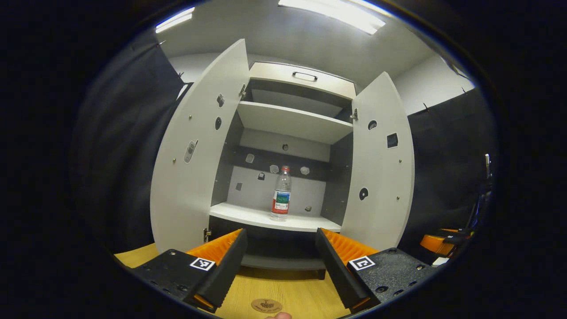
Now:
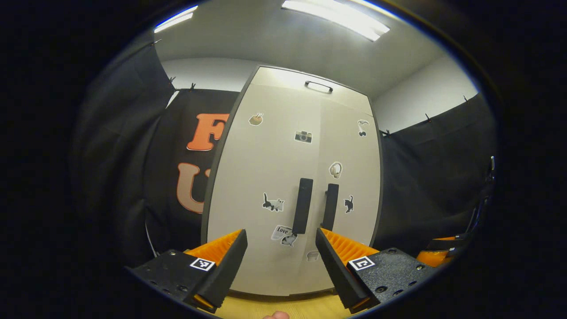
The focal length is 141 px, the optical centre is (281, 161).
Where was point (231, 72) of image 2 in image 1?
hidden
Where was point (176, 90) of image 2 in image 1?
[185, 84]
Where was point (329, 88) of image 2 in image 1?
[314, 77]
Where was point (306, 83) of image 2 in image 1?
[293, 74]
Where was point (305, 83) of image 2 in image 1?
[293, 74]
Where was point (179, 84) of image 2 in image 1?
[187, 79]
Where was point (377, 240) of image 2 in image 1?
hidden
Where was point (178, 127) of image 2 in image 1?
hidden
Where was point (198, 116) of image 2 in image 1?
hidden
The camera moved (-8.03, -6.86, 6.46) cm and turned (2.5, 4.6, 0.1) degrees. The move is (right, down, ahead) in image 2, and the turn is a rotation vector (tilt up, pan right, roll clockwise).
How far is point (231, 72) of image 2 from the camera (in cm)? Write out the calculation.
In image 1: hidden, so can't triangulate
Estimated depth ~ 141.2 cm
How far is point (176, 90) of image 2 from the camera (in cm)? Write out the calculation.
In image 1: (185, 84)
Lens distortion: too large to triangulate
Estimated depth ~ 77.6 cm
